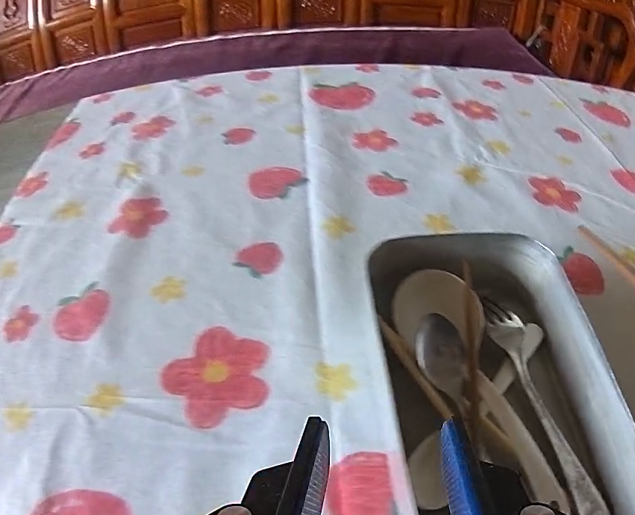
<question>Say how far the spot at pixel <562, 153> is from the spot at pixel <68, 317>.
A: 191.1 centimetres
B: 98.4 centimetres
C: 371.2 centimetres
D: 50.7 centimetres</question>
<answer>D</answer>
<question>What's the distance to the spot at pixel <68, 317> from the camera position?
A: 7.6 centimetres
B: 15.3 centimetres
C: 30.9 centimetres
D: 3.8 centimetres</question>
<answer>C</answer>
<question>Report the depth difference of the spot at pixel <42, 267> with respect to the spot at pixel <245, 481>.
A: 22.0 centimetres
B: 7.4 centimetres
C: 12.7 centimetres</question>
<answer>C</answer>
